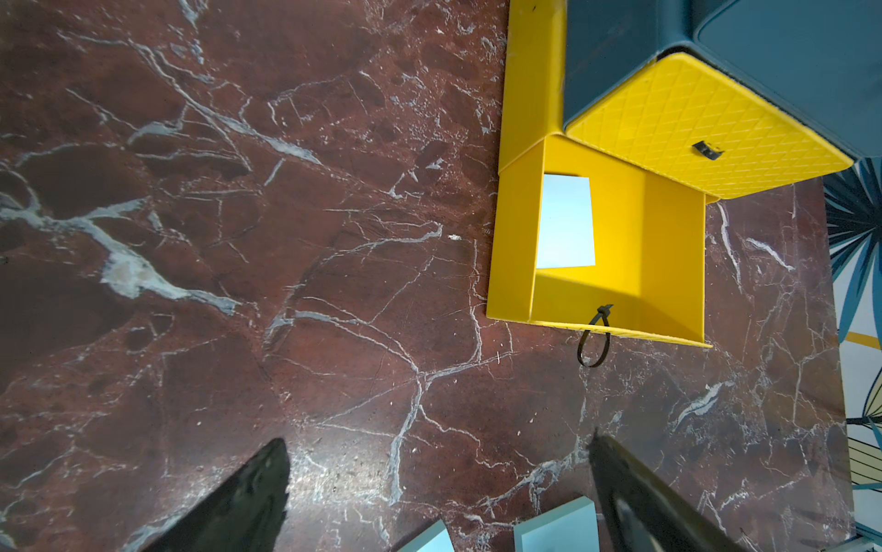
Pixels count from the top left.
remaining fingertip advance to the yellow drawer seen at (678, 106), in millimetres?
126

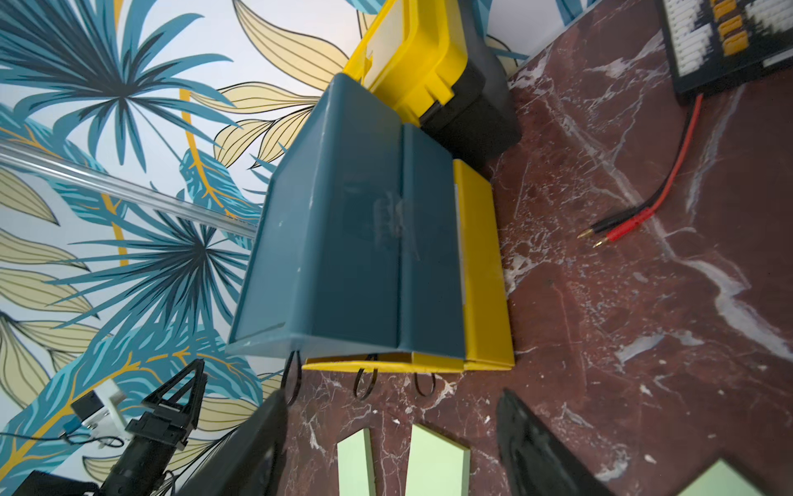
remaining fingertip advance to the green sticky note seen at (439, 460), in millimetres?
110

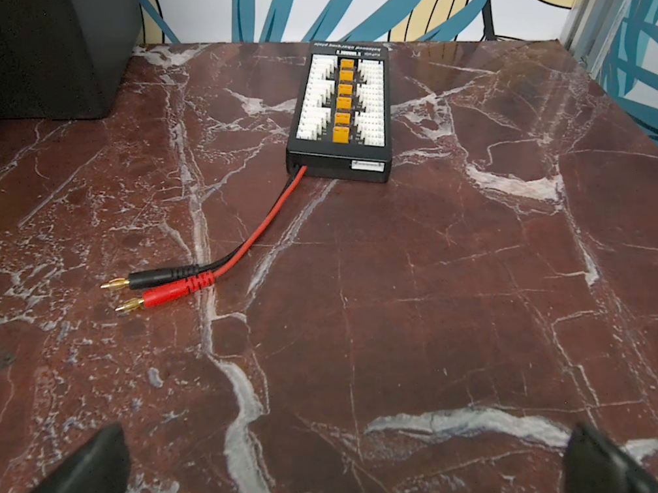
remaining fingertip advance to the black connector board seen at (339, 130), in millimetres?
216

